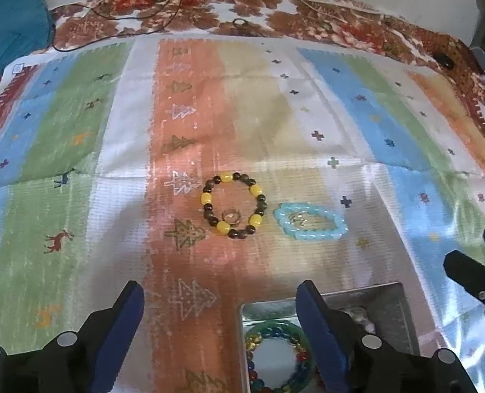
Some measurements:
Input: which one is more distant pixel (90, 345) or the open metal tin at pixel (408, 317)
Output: the open metal tin at pixel (408, 317)
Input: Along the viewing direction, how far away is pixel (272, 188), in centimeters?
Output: 32.2 centimeters
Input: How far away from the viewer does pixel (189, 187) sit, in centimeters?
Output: 30.8 centimeters
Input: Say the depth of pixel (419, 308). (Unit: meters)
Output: 0.236 meters
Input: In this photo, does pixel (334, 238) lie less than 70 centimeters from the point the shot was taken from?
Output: yes
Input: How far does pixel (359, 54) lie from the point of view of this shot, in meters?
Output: 0.648 meters
